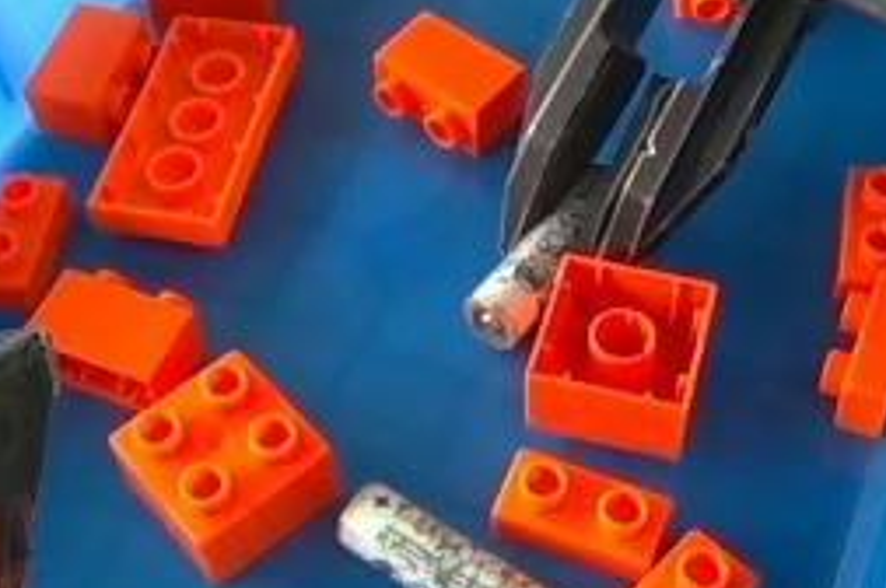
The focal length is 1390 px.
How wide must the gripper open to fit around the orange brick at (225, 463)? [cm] 3 cm.
